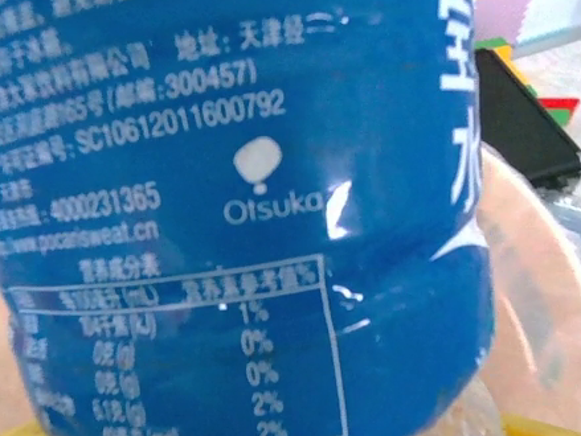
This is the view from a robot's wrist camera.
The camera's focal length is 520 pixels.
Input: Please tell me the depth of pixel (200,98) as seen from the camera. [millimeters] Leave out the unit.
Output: 52
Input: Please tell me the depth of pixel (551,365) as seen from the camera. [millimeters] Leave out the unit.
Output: 194
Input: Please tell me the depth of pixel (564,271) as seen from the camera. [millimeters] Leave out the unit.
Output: 187
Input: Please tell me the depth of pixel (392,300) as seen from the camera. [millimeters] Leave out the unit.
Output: 58
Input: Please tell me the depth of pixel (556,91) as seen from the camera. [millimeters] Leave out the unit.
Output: 673
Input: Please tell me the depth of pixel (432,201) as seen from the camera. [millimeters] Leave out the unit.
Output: 61
